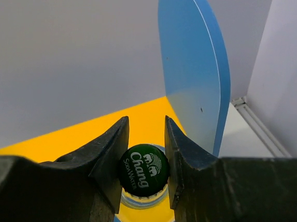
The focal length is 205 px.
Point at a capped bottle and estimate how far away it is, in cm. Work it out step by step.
Location: (144, 173)
Edge pixels: (143, 144), (143, 196)
Size in pixels = 196 - 144 = 52 px
True size ≈ 2.6 cm
Depth = focal length * true size / size in pixels = 205 * 2.6 / 52 = 10.2 cm
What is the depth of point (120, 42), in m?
0.51
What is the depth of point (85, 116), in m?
0.64
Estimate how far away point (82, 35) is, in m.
0.47
